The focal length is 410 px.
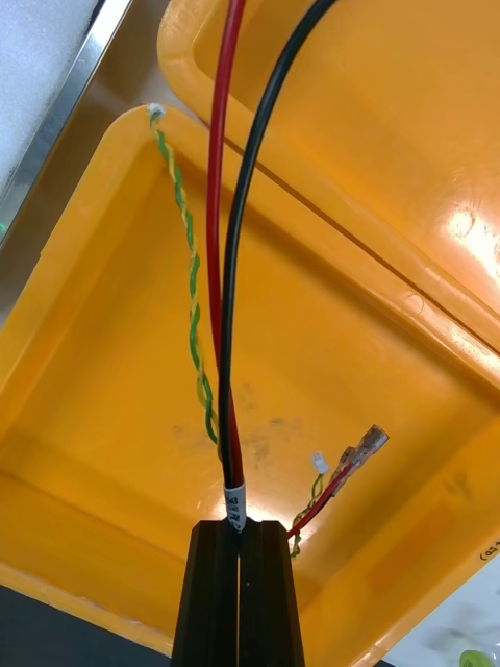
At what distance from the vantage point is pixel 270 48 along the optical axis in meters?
0.23

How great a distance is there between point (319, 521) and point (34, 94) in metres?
0.36

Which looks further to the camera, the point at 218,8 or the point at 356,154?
the point at 356,154

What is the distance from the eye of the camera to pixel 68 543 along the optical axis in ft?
0.98

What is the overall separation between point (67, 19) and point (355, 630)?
0.44 meters

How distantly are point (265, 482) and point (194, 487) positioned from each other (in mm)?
56

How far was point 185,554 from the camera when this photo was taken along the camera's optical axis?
0.35 meters

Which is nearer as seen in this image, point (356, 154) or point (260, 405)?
point (356, 154)

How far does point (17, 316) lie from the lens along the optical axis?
0.21 m

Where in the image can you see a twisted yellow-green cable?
(194,273)

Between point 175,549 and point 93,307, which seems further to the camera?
point 175,549

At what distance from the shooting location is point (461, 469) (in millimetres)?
314

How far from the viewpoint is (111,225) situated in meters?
0.23

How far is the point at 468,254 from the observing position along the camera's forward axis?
0.887ft

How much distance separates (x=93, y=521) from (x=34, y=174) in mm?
260

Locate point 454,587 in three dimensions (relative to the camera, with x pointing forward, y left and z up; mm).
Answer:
(279, -147, -174)

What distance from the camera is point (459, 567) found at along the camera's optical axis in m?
0.28

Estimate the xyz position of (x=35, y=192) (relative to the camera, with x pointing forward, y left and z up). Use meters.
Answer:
(0.250, 0.126, 0.087)
